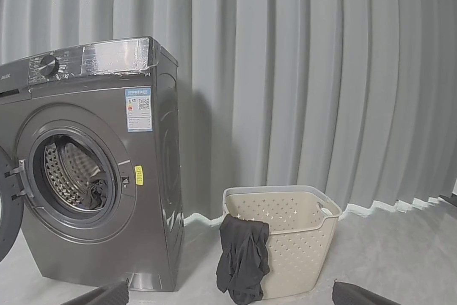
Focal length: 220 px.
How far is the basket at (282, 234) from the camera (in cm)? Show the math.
Actual size ~ 43.2 cm
Edge pixels: (280, 185), (285, 296)
Apparent size = sqrt((285 - 280)**2 + (296 - 185)**2) = 111 px
Distance = focal length * actual size / apparent size = 220 * 43.2 / 111 = 85.6 cm
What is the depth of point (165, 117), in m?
0.655
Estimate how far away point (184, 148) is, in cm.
112.8
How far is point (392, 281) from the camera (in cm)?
76.9
